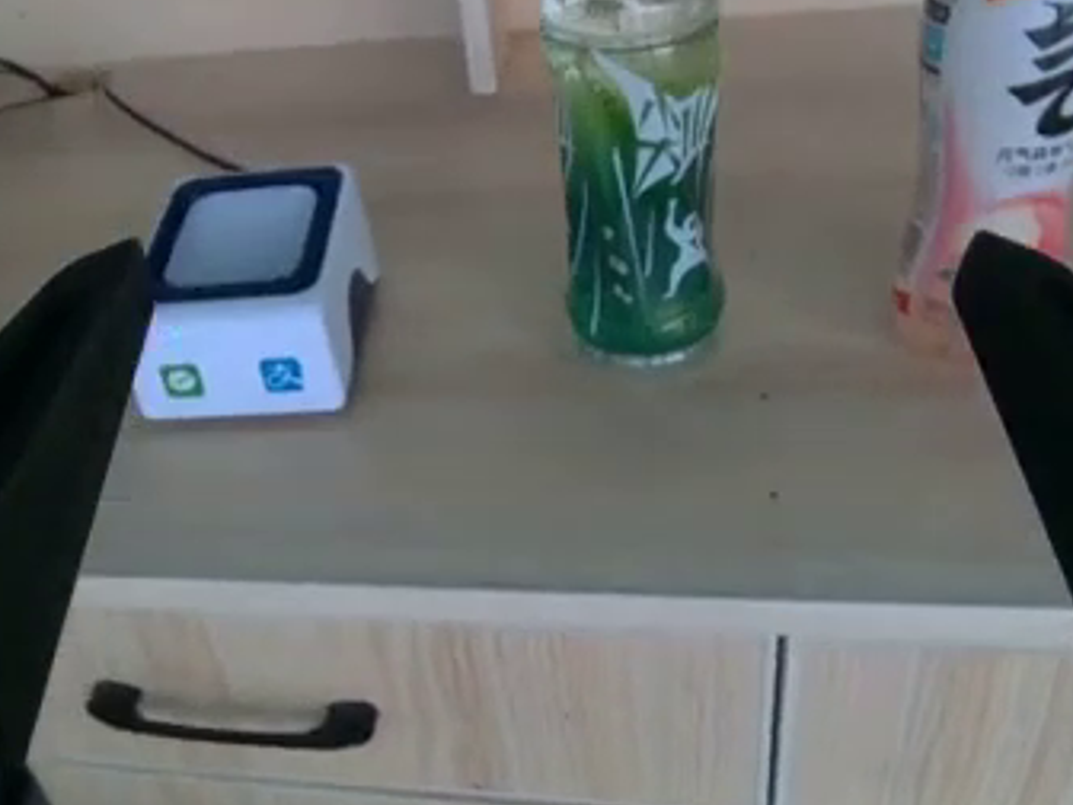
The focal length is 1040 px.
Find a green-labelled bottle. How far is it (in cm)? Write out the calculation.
Position in the image: (633, 52)
Edge pixels: (554, 77), (717, 75)
Apparent size = sqrt((717 - 554)^2 + (77 - 75)^2) = 163 px
True size: about 5.9 cm
Depth = focal length * true size / apparent size = 1040 * 5.9 / 163 = 37.6 cm
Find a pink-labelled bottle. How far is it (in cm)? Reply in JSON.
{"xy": [1033, 4], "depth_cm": 33.8}
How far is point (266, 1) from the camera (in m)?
0.770
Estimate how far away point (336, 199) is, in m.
0.462
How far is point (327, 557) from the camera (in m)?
0.381
